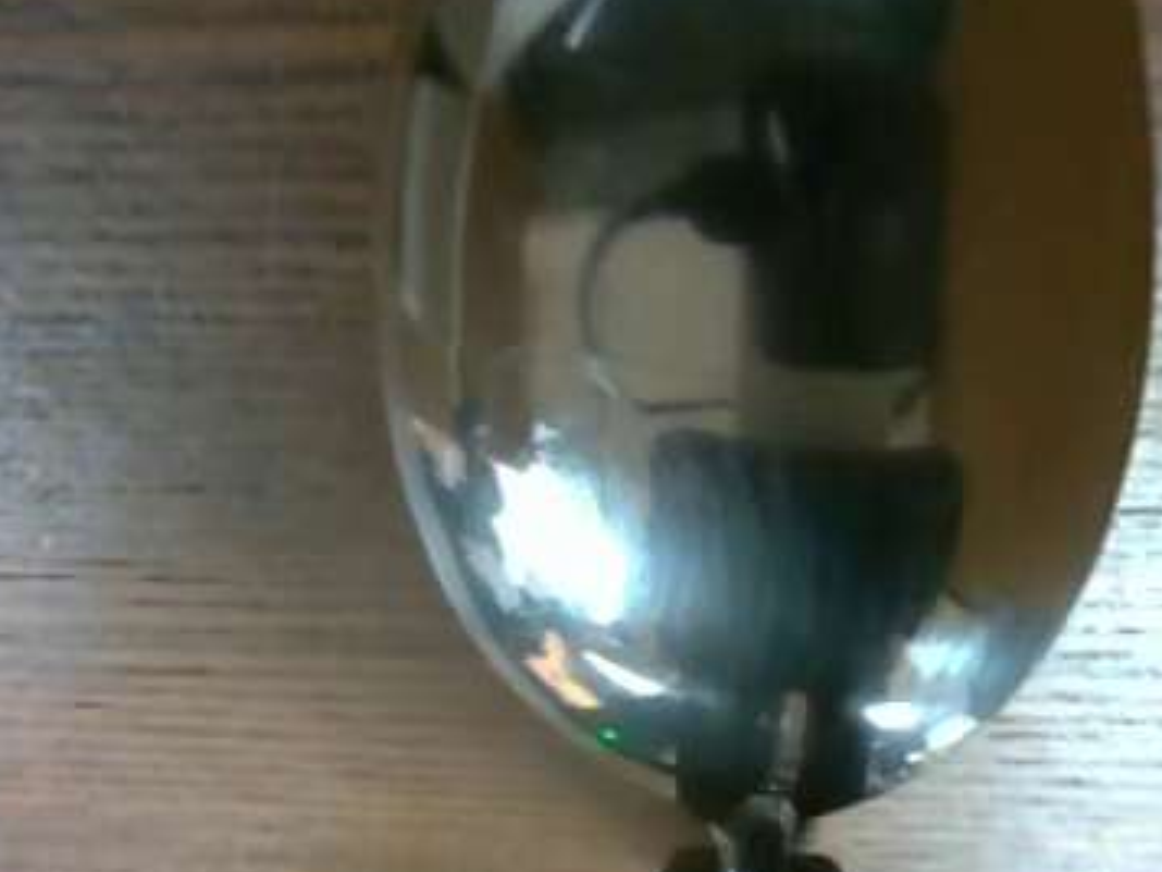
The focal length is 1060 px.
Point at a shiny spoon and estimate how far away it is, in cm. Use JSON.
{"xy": [765, 249], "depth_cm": 6.1}
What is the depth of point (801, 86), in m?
0.057
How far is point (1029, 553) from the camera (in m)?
0.071
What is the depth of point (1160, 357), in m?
0.068
